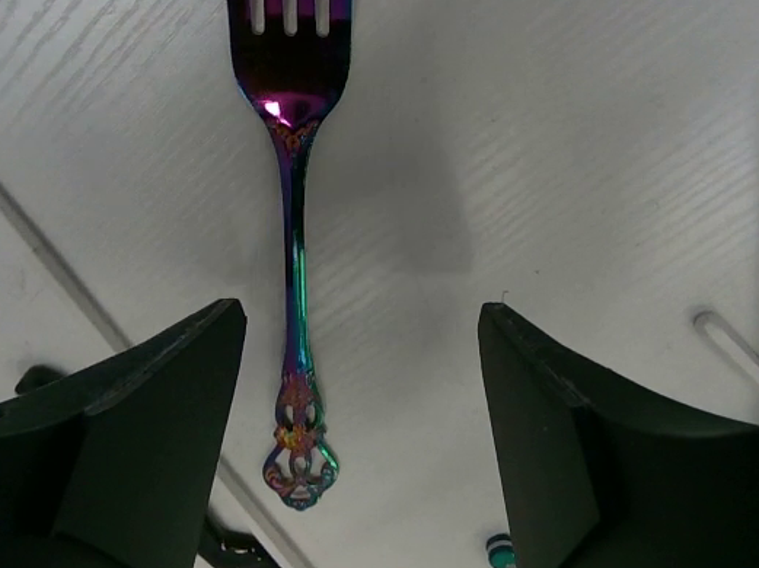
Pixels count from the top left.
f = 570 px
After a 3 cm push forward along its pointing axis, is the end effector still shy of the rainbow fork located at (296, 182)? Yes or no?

No

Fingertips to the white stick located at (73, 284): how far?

7.8 cm

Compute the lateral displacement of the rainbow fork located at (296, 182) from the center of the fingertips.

Left: 1.5 cm

